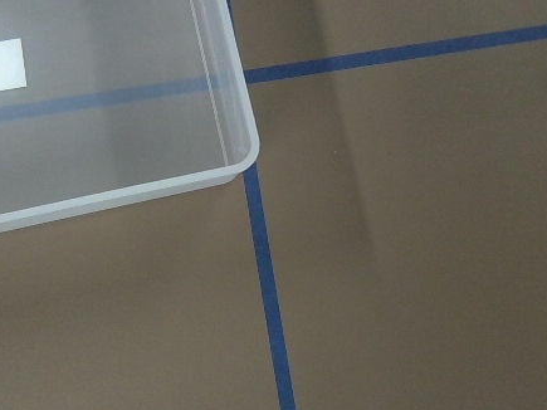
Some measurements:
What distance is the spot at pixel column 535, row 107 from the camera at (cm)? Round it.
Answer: roughly 42 centimetres
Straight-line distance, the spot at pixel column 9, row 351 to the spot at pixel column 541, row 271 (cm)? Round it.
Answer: roughly 36 centimetres
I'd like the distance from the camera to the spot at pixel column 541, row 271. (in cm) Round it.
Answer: roughly 41 centimetres
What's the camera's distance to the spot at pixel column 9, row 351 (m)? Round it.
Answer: roughly 0.38 metres
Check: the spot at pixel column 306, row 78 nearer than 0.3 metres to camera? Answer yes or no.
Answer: no
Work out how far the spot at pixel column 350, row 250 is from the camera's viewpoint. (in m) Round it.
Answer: roughly 0.40 metres
